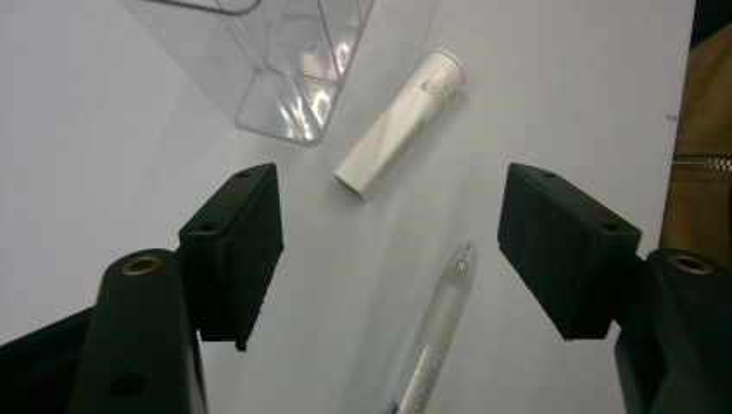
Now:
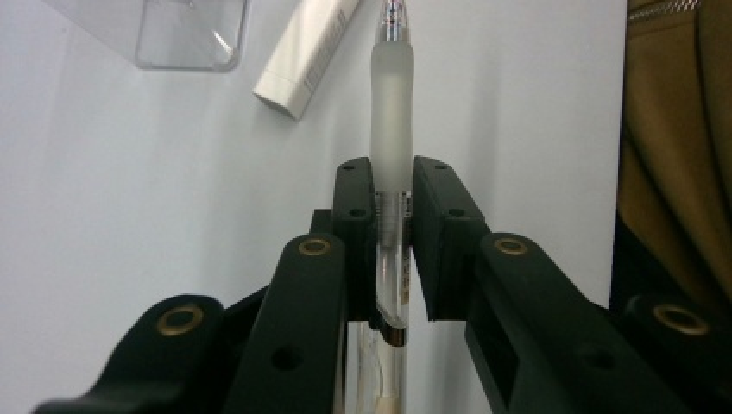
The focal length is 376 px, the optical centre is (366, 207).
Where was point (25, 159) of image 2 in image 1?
[121, 184]
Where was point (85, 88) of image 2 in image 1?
[186, 134]
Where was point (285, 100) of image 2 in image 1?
[360, 187]
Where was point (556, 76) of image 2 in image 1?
hidden
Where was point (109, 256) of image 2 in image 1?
hidden
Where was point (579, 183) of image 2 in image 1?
hidden
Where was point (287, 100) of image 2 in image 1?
[361, 187]
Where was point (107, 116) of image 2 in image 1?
[200, 162]
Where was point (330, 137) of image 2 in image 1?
[390, 222]
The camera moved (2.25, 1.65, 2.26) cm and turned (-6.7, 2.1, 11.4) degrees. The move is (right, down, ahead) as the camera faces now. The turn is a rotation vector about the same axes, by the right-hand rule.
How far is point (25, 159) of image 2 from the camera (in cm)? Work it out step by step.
In image 1: (121, 184)
Lens distortion: small
With the camera's turn undone = (121, 184) rotated by (6.7, -2.1, -11.4) degrees = (95, 191)
Disparity in x = 95 - 25 = 70 px
Pixels from centre = 95 - 366 = -271 px
Depth = (focal length * move right - pixels from centre * move ahead) / disparity = (376 * 2.25 - (-271) * 2.26) / 70 = (846 - (-612.46)) / 70 = 1458.46 / 70 = 20.8 cm
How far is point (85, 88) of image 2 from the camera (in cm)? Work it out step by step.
In image 1: (186, 134)
Lens distortion: small
With the camera's turn undone = (186, 134) rotated by (6.7, -2.1, -11.4) degrees = (148, 126)
Disparity in x = 148 - 85 = 63 px
Pixels from centre = 148 - 366 = -218 px
Depth = (focal length * move right - pixels from centre * move ahead) / disparity = (376 * 2.25 - (-218) * 2.26) / 63 = (846 - (-492.68)) / 63 = 1338.68 / 63 = 21.2 cm
